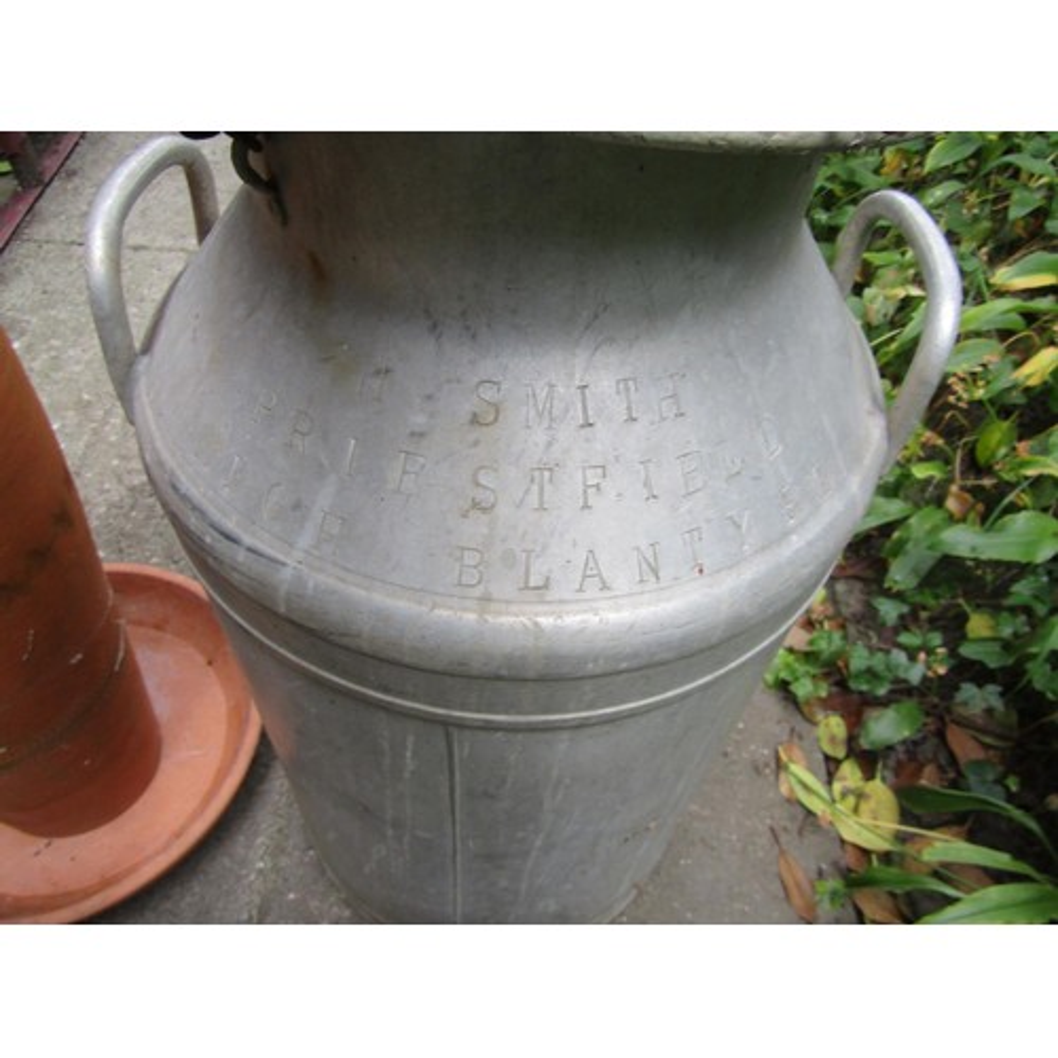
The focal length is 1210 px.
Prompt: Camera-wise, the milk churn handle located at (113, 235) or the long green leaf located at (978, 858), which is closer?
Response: The milk churn handle.

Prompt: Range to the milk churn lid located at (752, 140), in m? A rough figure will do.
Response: 0.47 metres.

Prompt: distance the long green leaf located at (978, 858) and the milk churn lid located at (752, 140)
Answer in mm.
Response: 667 millimetres.

